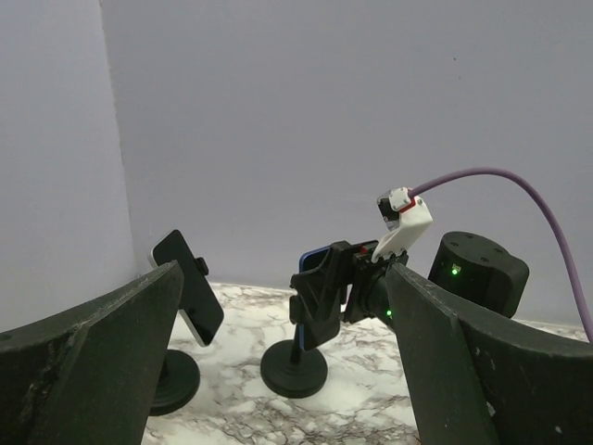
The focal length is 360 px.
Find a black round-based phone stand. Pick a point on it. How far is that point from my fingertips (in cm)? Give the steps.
Where the fingertips would meet: pixel (283, 272), depth ≈ 14.9 cm
Black round-based phone stand: pixel (178, 385), depth ≈ 54.2 cm
Forward = object depth - fingertip depth = 54.2 - 14.9 = 39.3 cm
Right of the fingertips ≈ -17.5 cm
Down from the fingertips ≈ 21.9 cm
Distance = √(forward² + right² + down²) = √(39.3² + (-17.5)² + 21.9²) = 48.3 cm
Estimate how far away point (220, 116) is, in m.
0.648
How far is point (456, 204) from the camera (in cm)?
69.1
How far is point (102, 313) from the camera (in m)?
0.091
